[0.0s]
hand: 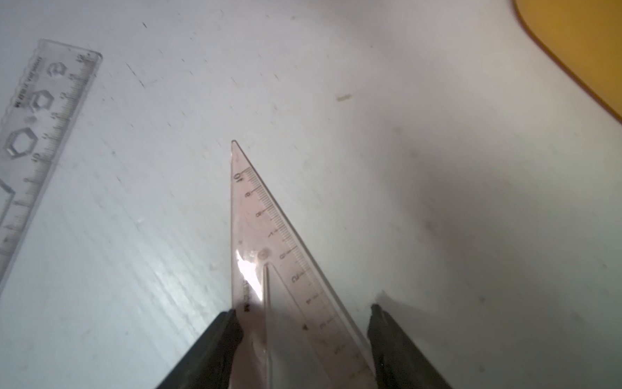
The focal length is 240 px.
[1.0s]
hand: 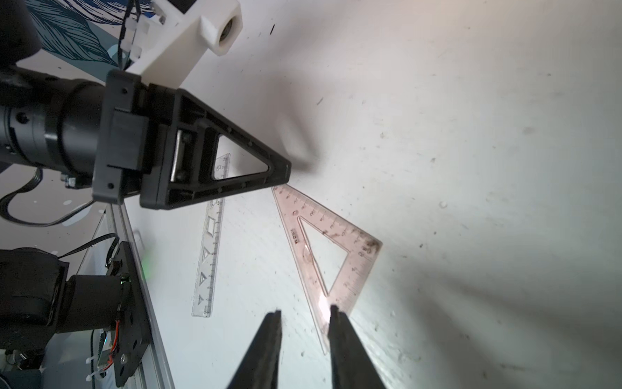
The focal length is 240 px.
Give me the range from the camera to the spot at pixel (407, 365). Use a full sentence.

From where the picture was taken, the spot at pixel (407, 365) is about 118 millimeters away.

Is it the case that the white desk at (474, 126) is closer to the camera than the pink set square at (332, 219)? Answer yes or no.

yes

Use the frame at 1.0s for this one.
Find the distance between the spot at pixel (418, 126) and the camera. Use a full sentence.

The distance from the camera to the spot at pixel (418, 126) is 141 millimeters.

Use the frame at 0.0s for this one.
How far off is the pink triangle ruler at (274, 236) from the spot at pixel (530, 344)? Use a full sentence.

From the spot at pixel (530, 344) to the pink triangle ruler at (274, 236) it is 116 millimeters.

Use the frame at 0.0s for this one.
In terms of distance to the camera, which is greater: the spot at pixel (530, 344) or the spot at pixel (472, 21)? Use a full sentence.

Out of the spot at pixel (530, 344) and the spot at pixel (472, 21), the one further from the camera is the spot at pixel (472, 21).

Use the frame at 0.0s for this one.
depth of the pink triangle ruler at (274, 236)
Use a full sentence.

From the look of it, the pink triangle ruler at (274, 236) is 102 millimeters from the camera.

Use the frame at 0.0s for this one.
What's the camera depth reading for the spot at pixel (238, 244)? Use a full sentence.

Seen from the camera, the spot at pixel (238, 244) lies at a depth of 101 millimeters.

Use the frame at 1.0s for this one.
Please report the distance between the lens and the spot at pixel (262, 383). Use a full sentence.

Measured from the camera, the spot at pixel (262, 383) is 61 millimeters away.

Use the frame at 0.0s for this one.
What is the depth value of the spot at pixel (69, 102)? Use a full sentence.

The estimated depth of the spot at pixel (69, 102) from the camera is 107 millimeters.

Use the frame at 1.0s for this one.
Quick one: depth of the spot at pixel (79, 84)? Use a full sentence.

Looking through the camera, the spot at pixel (79, 84) is about 120 millimeters away.

